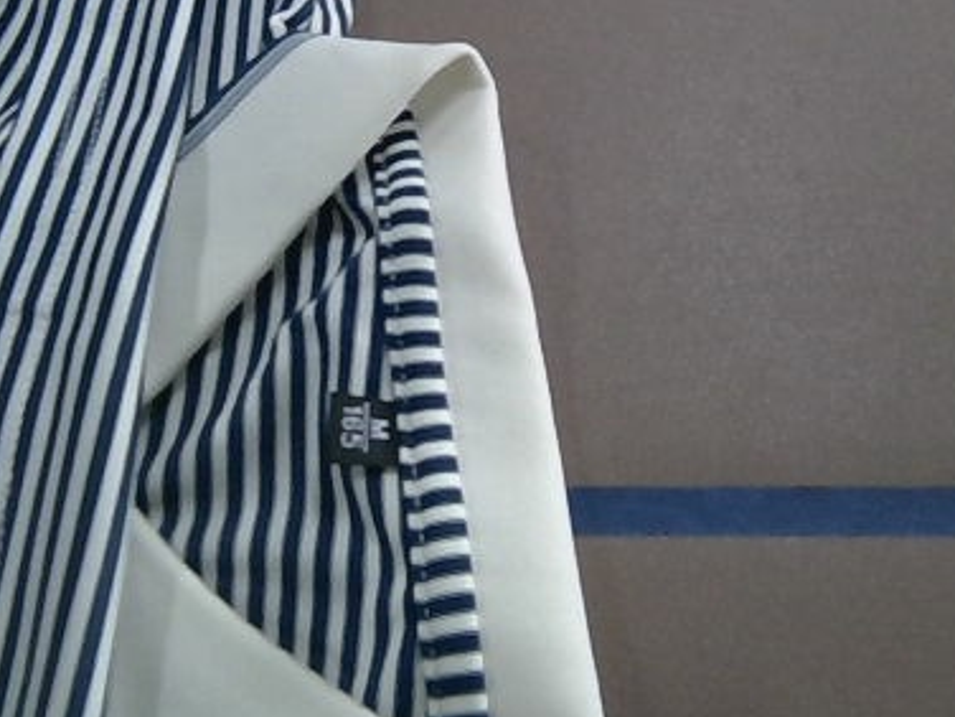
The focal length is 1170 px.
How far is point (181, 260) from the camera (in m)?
0.24
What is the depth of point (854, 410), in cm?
23.4
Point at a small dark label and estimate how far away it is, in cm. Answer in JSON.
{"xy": [359, 425], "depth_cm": 22.2}
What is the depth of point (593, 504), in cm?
22.6
